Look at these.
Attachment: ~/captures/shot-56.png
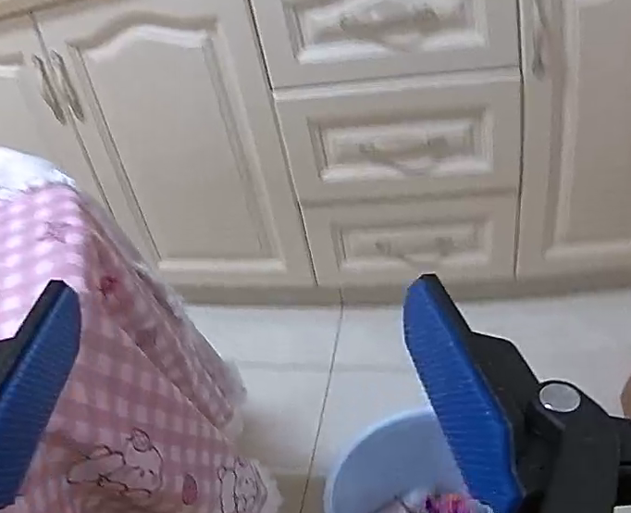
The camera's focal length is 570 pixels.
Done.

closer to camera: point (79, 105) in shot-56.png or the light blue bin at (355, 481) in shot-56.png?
The light blue bin at (355, 481) in shot-56.png.
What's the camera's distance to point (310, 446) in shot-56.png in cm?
101.6 centimetres.
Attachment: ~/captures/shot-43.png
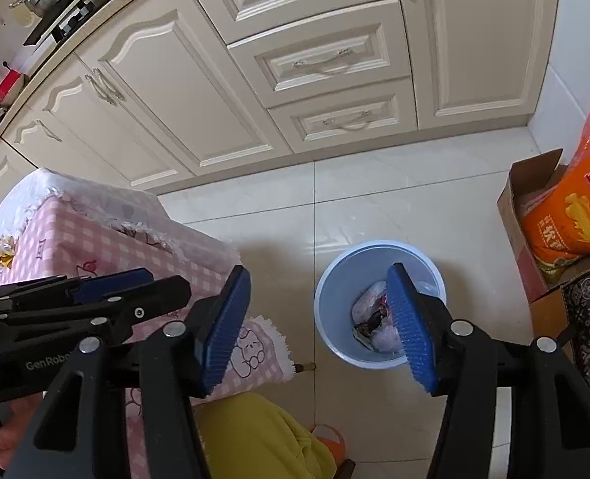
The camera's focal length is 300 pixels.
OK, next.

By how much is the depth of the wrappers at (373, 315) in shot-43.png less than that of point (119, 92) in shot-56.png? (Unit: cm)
19.8 centimetres.
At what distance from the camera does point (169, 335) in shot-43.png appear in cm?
8.2 centimetres.
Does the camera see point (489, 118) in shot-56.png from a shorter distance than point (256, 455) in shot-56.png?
Yep.
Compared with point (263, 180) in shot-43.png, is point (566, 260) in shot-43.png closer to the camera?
Yep.
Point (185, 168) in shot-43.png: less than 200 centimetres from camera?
Yep.
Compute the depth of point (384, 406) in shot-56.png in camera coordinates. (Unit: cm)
105.6 centimetres.
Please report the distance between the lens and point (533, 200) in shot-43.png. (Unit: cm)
61.3 centimetres.
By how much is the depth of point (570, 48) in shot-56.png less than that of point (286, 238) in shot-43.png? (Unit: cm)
20.0 centimetres.
